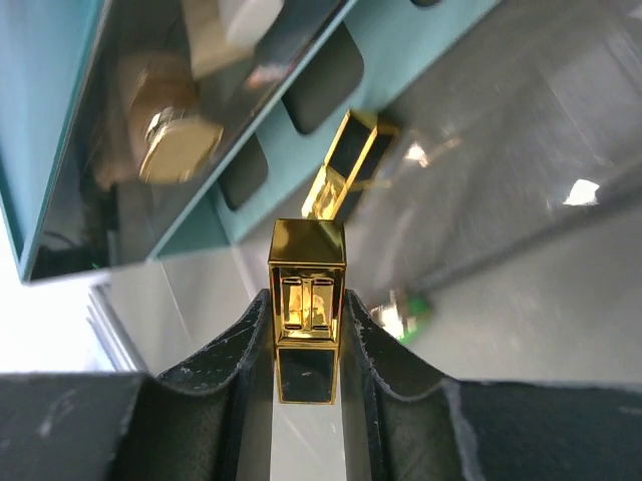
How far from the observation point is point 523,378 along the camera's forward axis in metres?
0.196

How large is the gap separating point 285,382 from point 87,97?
0.400ft

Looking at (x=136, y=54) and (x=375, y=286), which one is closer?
(x=136, y=54)

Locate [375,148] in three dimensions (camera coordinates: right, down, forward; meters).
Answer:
(0.031, -0.054, 0.221)

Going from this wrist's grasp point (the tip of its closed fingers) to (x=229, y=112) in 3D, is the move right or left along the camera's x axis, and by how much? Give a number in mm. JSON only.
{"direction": "left", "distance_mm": 39}

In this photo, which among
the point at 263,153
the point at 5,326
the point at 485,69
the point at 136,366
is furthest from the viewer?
the point at 5,326

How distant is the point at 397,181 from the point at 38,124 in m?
0.184

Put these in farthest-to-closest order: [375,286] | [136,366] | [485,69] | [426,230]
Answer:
[136,366], [375,286], [426,230], [485,69]

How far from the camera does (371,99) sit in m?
0.229

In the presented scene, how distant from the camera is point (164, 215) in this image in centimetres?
24.8

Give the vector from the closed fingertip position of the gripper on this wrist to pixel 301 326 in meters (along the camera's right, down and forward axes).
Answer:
(-0.003, 0.007, -0.017)

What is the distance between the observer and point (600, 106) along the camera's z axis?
0.518 ft

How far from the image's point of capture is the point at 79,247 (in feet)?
0.770

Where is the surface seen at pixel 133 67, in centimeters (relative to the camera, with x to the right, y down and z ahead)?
(-6.7, -6.3, 14.0)

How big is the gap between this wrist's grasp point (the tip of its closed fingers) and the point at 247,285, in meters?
0.215

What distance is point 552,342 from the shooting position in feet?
0.606

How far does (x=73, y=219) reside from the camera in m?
0.206

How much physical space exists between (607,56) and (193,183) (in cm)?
20.5

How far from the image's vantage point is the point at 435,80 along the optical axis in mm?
204

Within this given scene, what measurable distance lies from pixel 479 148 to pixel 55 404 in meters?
0.200

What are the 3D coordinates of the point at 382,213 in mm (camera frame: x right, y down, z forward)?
(38, -18, 240)

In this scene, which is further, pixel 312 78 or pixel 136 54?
pixel 312 78

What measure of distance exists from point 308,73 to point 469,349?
0.198m

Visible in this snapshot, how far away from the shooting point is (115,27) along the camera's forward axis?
0.118 m

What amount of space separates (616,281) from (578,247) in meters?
0.020

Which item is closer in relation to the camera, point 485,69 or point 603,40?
point 603,40

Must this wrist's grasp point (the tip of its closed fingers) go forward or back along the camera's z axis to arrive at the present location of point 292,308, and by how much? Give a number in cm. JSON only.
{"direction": "back", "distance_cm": 2.0}
